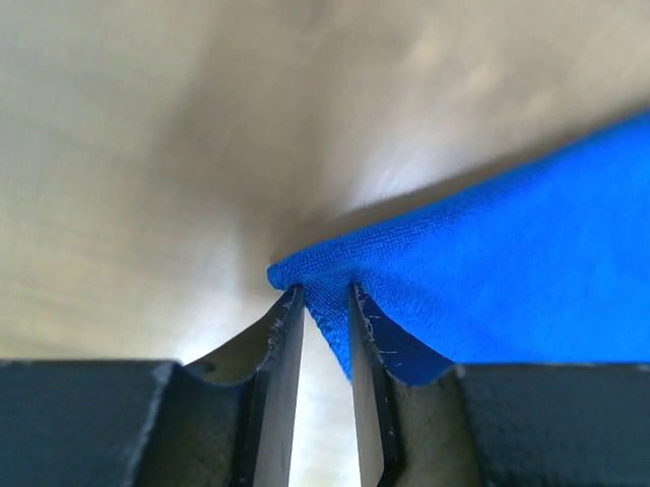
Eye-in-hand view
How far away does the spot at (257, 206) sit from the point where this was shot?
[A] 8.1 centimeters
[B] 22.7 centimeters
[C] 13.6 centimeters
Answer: C
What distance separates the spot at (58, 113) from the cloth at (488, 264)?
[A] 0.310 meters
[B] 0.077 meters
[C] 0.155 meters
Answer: C
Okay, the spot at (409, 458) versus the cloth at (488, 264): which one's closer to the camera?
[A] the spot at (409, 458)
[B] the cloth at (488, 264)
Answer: A
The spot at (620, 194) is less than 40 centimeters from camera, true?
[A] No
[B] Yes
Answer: B
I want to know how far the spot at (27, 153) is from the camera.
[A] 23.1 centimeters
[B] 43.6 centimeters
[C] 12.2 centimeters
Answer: C
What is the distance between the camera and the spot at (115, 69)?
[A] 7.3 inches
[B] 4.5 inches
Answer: B
